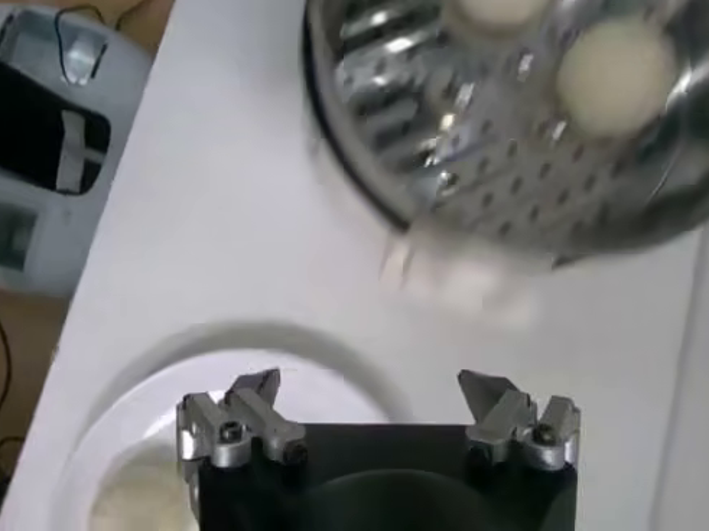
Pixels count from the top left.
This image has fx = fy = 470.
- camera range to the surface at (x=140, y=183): 44 cm.
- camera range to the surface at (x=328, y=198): 46 cm.
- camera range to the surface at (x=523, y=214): 33 cm.
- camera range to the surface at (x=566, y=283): 48 cm.
